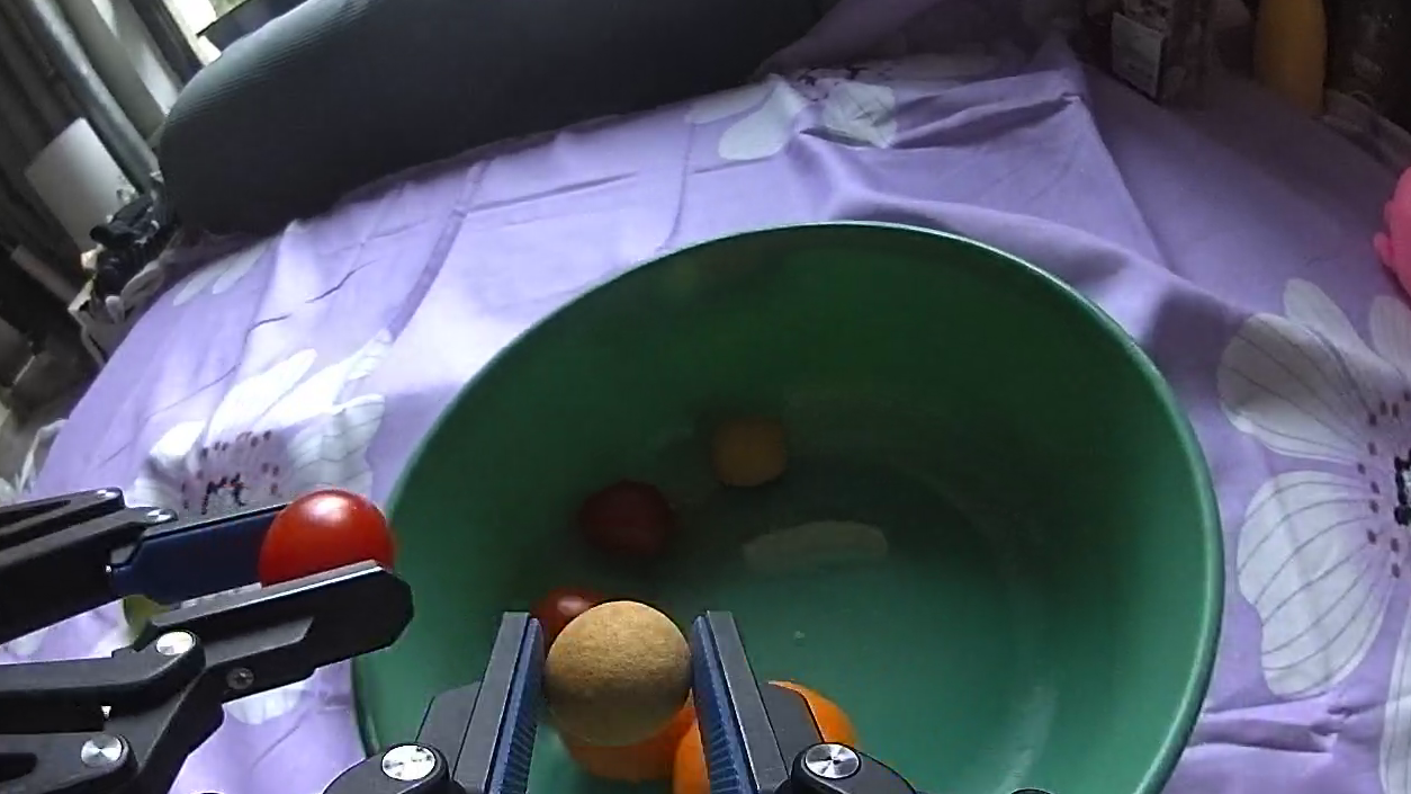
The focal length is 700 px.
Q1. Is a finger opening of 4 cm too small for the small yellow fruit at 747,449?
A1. Nope.

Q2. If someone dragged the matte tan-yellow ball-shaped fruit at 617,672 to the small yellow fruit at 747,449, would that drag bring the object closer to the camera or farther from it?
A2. farther

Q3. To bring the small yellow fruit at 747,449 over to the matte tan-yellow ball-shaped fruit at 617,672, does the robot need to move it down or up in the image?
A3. down

